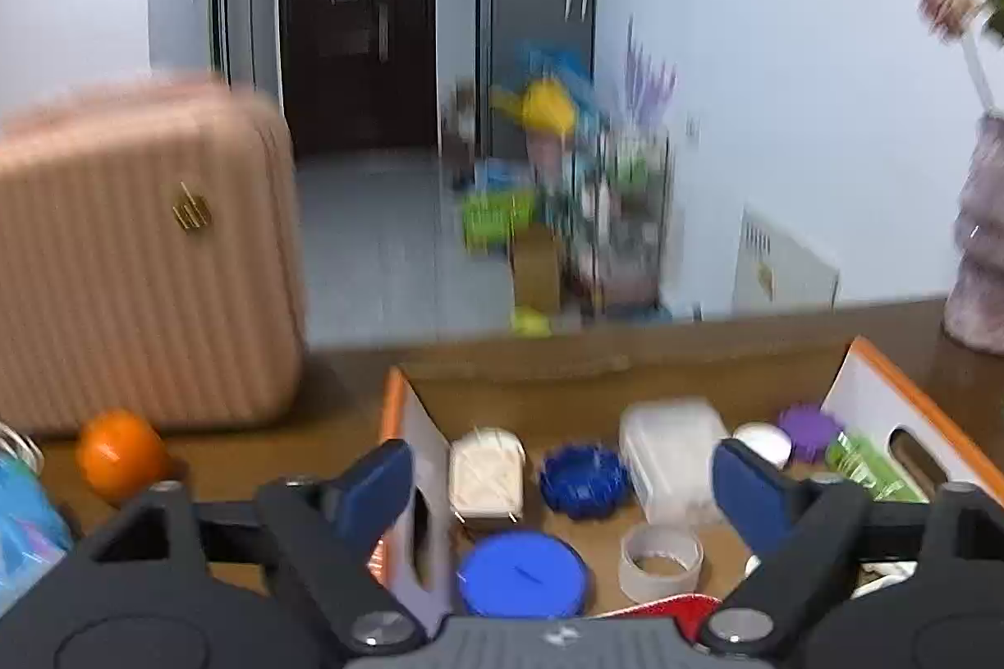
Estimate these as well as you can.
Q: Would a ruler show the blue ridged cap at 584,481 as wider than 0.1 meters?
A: no
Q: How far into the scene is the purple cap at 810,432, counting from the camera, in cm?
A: 40.7 centimeters
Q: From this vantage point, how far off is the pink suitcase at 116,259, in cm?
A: 32.7 centimeters
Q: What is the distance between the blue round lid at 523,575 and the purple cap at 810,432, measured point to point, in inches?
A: 9.1 inches
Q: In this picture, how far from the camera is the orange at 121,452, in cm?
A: 31.2 centimeters
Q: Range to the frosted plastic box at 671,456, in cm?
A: 35.5 centimeters
